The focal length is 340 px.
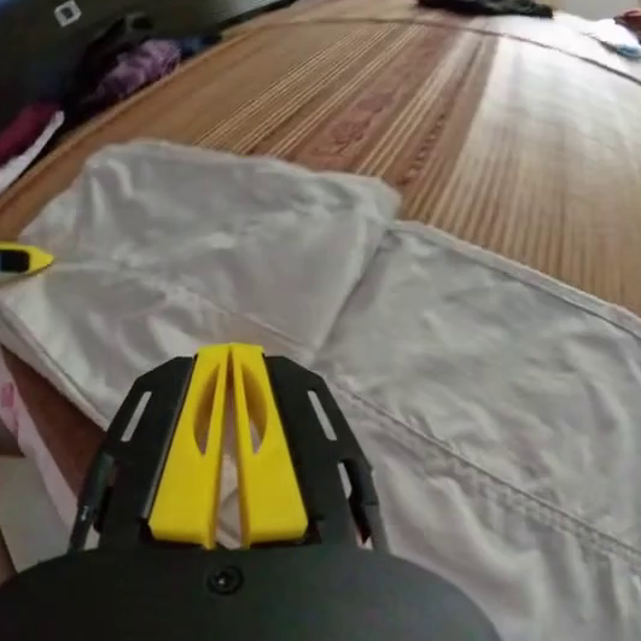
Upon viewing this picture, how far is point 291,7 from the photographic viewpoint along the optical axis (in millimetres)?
1142

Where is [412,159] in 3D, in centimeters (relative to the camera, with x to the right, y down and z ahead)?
(11.1, -17.7, 36.1)

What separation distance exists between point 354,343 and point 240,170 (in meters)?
0.203

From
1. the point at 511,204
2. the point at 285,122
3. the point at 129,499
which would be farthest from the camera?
the point at 285,122

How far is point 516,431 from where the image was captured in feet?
0.657

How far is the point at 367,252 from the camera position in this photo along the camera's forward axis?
27.0cm

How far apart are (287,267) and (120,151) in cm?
35.8

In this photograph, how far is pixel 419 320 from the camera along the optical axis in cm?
24.9

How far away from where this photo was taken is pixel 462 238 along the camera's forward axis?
29.0cm

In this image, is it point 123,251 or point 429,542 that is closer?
point 429,542

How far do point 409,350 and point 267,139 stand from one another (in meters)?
0.355

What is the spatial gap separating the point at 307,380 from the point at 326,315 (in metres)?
0.137

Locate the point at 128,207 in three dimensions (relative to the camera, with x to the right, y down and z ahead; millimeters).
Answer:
(-212, -131, 327)

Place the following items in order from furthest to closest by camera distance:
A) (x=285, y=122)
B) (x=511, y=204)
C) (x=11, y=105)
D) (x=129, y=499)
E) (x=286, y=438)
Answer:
1. (x=11, y=105)
2. (x=285, y=122)
3. (x=511, y=204)
4. (x=286, y=438)
5. (x=129, y=499)

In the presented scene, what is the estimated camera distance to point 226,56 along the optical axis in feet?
2.366

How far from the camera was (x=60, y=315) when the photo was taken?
0.835 feet

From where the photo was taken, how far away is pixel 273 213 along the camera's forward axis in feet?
0.902

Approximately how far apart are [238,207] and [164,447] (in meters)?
0.256

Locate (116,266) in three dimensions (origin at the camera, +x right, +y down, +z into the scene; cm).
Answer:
(-19.1, -5.2, 27.8)

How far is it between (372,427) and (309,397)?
12.8cm

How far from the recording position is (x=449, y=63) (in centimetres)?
51.7

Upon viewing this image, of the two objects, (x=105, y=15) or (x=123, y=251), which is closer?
(x=123, y=251)
